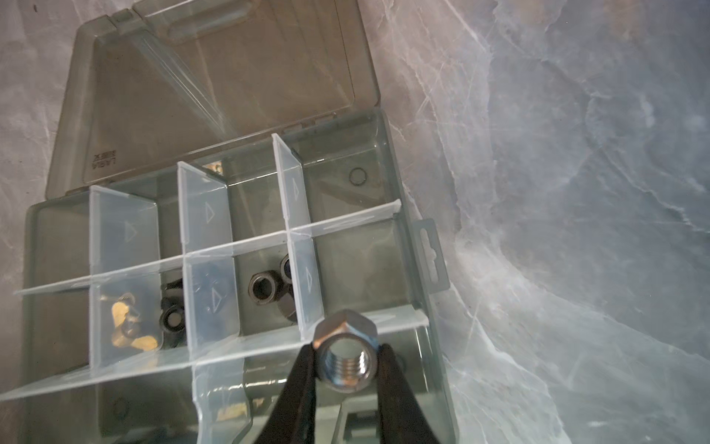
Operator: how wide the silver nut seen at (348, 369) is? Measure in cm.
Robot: roughly 2.2 cm
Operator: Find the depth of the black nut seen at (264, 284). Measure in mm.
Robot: roughly 205 mm
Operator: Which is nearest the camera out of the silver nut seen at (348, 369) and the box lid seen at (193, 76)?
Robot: the silver nut
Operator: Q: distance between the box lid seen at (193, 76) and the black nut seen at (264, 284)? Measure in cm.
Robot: roughly 21.4 cm
